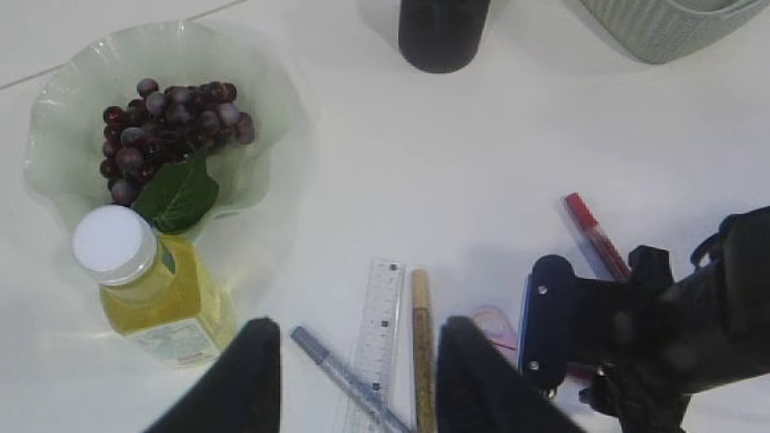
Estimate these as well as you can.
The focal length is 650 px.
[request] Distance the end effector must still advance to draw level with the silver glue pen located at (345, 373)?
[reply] 0.319 m
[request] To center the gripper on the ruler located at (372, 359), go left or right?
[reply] Right
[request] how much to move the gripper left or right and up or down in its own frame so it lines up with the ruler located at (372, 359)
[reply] 0.016 m to the right, 0.235 m down
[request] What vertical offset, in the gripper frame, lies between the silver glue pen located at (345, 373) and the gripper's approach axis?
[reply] 0.240 m down
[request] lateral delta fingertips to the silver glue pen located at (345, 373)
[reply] 0.005 m to the left
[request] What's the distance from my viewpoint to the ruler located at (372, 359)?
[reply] 0.513 m
